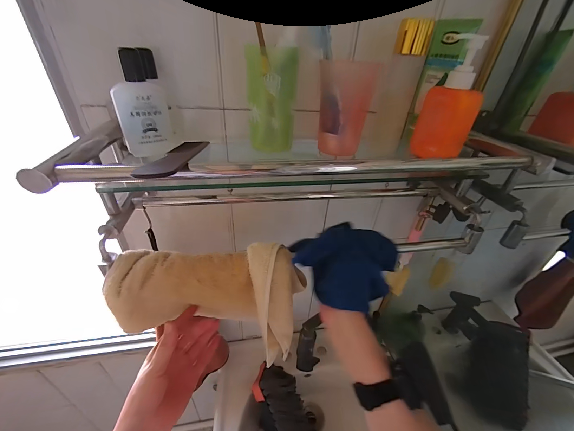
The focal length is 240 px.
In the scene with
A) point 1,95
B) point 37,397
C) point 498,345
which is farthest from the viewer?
point 37,397

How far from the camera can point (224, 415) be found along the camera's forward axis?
1.956ft

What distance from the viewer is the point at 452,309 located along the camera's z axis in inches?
31.71

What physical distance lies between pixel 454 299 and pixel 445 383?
289 mm

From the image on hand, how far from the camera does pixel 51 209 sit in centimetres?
100.9

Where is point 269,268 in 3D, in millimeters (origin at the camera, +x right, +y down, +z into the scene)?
(-23, 71, 328)

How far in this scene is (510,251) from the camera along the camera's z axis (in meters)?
0.831

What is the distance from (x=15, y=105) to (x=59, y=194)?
13.64 inches

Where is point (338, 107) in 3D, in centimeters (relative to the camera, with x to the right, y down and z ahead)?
(6.9, -14.6, 32.9)

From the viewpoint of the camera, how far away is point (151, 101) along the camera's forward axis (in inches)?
12.02

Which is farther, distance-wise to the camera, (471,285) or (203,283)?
(471,285)

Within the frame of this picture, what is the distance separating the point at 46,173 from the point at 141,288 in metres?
0.167

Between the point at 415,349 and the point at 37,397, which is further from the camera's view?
the point at 37,397

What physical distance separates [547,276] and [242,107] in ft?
3.326

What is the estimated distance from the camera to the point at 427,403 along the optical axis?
249 mm

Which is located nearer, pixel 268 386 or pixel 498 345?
pixel 268 386

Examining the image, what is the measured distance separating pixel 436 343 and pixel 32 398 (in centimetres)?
159.3

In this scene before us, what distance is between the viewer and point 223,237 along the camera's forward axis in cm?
58.6

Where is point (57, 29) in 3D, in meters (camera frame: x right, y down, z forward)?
(-0.284, -0.230, 0.303)

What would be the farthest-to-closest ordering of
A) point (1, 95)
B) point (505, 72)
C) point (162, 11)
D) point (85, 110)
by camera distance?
point (1, 95), point (505, 72), point (85, 110), point (162, 11)

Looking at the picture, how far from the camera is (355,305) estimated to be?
313 mm

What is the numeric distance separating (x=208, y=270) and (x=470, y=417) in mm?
984

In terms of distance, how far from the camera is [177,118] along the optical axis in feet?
1.230
